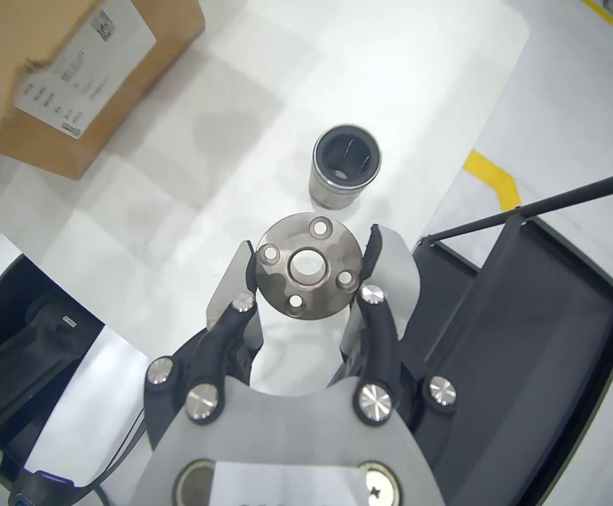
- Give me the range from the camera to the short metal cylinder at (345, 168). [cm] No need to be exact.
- 21 cm
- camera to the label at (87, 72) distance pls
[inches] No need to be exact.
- 7 in
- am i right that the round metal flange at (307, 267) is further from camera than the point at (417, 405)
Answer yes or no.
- yes
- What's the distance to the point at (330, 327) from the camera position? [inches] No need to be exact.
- 9 in
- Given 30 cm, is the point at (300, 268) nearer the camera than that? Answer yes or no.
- yes
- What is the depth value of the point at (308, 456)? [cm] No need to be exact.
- 5 cm
